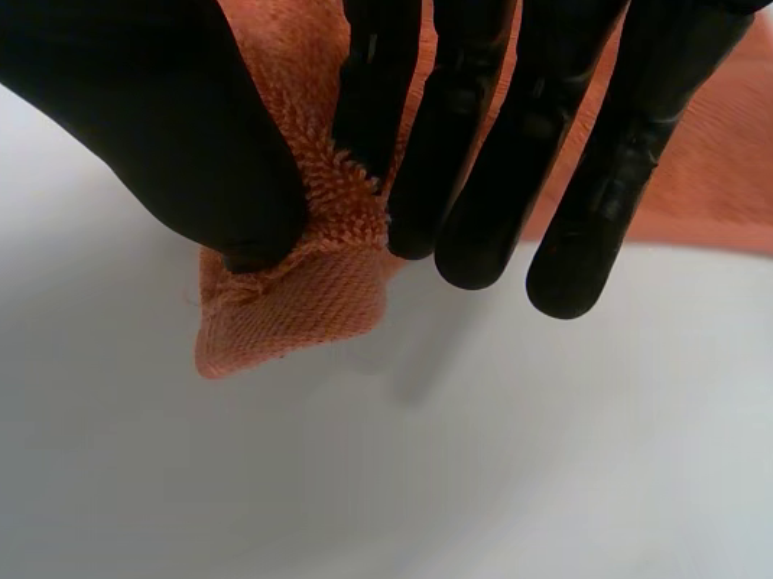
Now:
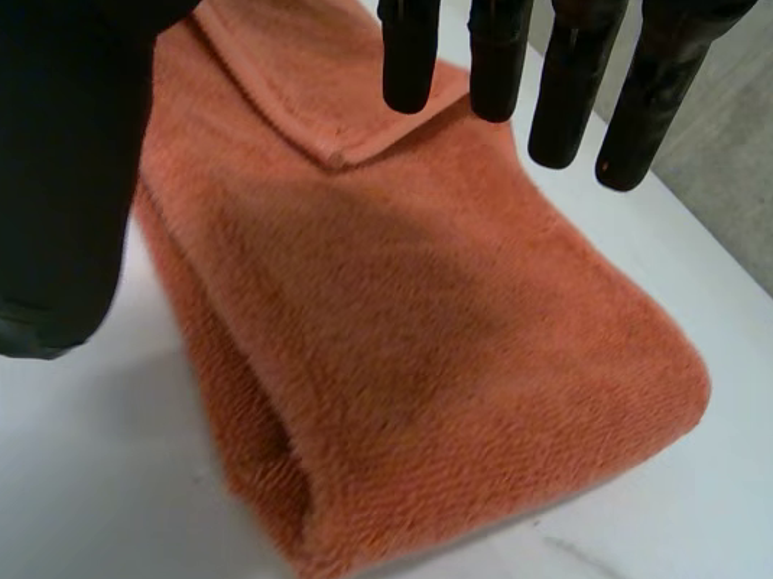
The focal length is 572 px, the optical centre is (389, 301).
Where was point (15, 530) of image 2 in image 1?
out of view
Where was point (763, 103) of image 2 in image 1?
out of view
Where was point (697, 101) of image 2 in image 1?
out of view
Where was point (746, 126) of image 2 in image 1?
out of view
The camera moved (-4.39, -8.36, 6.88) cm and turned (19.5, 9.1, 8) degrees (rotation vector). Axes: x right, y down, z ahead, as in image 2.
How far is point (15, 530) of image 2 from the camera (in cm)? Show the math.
In image 1: out of view, so can't triangulate
Depth by eye: about 11.5 cm
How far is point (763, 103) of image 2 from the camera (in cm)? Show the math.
In image 1: out of view, so can't triangulate
Depth by eye: about 56.4 cm
